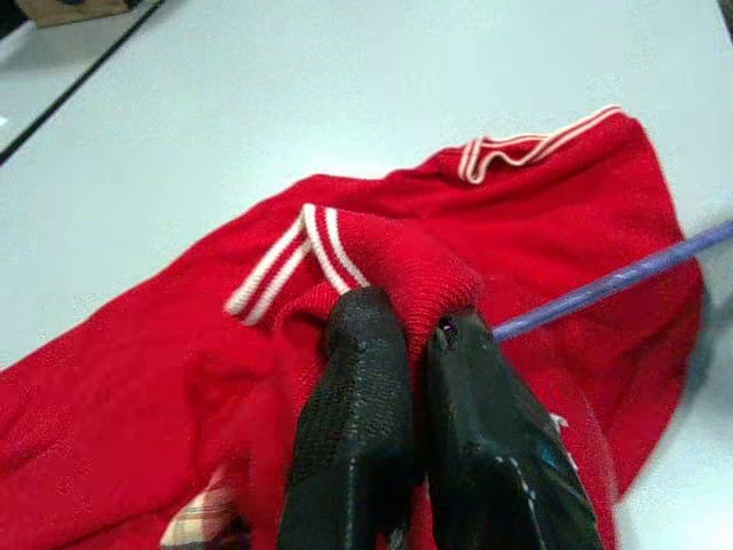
[request] how much deeper in the frame is the point at (x=623, y=346) than the point at (x=325, y=319)
In metres, please.
[reply] The point at (x=623, y=346) sits 0.099 metres further back.
[request] distance camera the point at (x=667, y=347)
In metres, please.
[reply] Somewhere near 0.208 metres.
[request] I'd like the distance from the camera to the point at (x=156, y=490). In metres, please.
[reply] It's 0.226 metres away.
[request] The point at (x=14, y=406) and the point at (x=488, y=117): how much farther off is the second one in metres?
[reply] Close to 0.071 metres.
[request] Compute the depth of the point at (x=616, y=380) in camera coordinates. In metres, please.
[reply] Approximately 0.202 metres.
[request] Could you work out the distance between the point at (x=14, y=406) and the point at (x=156, y=490) in metres?
[reply] My estimate is 0.135 metres.
